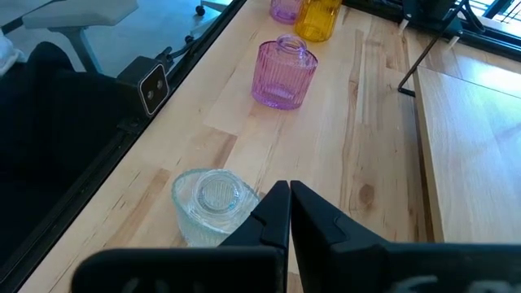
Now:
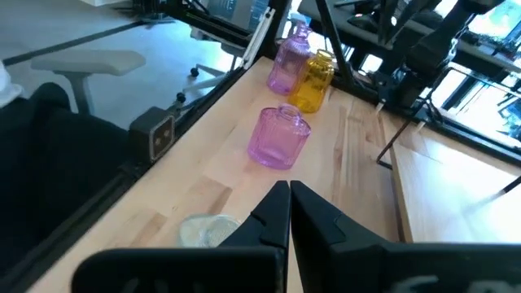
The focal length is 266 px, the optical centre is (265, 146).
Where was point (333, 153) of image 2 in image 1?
[348, 85]
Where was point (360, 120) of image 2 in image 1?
[380, 42]
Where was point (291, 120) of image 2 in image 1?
[293, 53]
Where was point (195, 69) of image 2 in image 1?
[201, 7]
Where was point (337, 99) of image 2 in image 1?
[353, 21]
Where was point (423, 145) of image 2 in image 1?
[455, 64]
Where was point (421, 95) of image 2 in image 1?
[456, 2]
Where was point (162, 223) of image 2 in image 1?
[167, 178]
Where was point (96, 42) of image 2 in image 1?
out of view
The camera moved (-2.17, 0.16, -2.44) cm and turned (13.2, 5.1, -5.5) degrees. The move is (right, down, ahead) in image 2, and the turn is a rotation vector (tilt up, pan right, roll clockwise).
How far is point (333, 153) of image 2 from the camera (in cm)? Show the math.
Match in image 1: (348, 85)
Lens distortion: small
Without the rotation = (348, 85) rotated by (-13.2, -5.1, 5.5) degrees = (323, 155)
Disparity in x = 323 − 333 = -10 px
Pixels from centre = 323 − 265 = 58 px
Depth = (focal length × move right − pixels from centre × move ahead) / disparity = (266 × (-2.17) − 58 × (-2.44)) / (-10) = (-577.22 − (-141.52)) / (-10) = -435.7 / (-10) = 43.6 cm
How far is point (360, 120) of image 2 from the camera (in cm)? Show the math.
Match in image 1: (380, 42)
Lens distortion: small
Without the rotation = (380, 42) rotated by (-13.2, -5.1, 5.5) degrees = (353, 119)
Disparity in x = 353 − 360 = -7 px, too small to triangulate
Depth ≈ 56.5 cm
